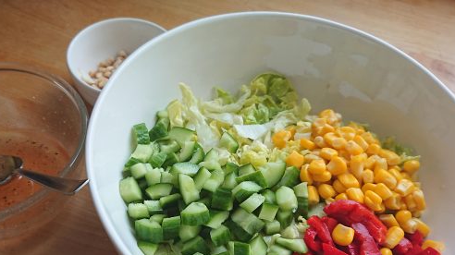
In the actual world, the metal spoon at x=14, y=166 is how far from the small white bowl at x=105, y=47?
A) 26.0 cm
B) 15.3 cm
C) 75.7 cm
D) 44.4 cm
B
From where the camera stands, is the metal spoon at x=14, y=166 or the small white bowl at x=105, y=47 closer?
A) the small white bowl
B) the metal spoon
B
